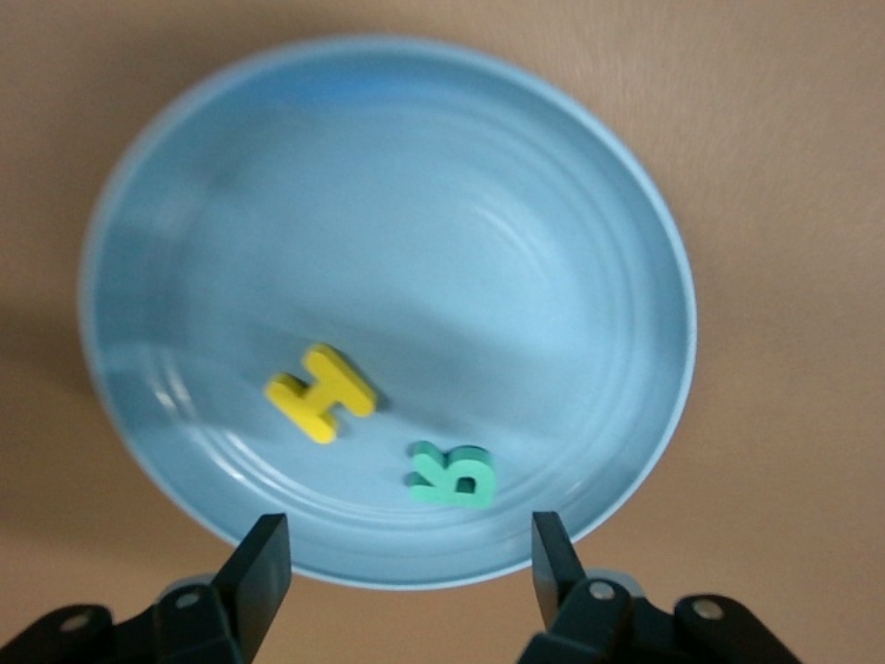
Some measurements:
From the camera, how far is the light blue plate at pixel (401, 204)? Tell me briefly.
Around 17.3 cm.
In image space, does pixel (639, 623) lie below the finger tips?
Yes.
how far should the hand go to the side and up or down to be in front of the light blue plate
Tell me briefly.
0.3 cm to the left and 10.0 cm up.
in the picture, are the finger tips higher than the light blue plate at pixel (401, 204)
No.
